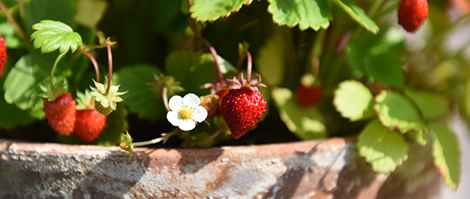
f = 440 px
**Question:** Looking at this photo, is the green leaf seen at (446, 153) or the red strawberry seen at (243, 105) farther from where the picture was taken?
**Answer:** Looks like the green leaf.

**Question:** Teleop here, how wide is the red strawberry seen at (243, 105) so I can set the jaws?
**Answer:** Looks like 0.016 metres.

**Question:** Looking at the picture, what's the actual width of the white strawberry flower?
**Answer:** About 0.013 metres, judging by the image.

